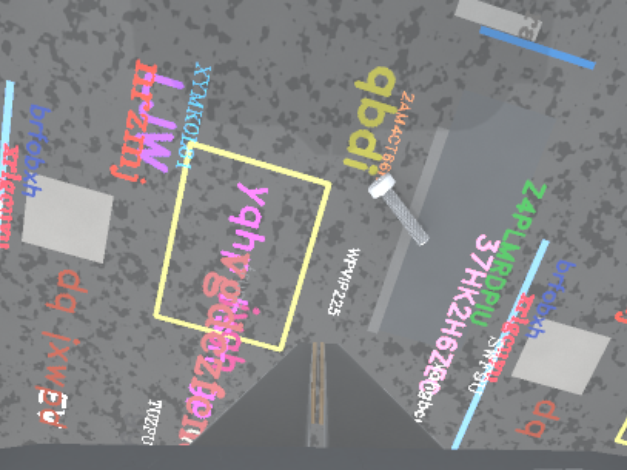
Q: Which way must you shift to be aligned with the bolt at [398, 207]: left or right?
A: I'd say right.
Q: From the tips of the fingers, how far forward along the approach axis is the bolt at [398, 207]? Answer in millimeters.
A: 104 millimeters ahead.
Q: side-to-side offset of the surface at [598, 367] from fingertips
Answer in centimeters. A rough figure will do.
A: Just about 13 centimeters to the right.
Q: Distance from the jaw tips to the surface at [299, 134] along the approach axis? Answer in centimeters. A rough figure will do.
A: Close to 11 centimeters.
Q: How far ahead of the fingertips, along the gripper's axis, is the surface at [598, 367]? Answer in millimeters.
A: Looks like 110 millimeters.
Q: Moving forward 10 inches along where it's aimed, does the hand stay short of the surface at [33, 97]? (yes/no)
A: no
